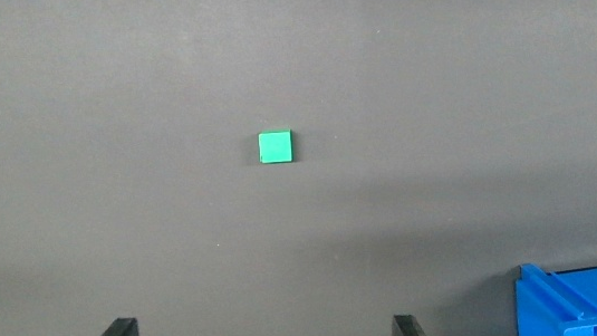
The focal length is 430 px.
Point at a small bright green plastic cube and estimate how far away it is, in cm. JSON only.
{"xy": [277, 146], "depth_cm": 54.3}
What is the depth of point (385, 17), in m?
0.52
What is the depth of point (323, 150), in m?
0.55
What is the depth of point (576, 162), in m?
0.55
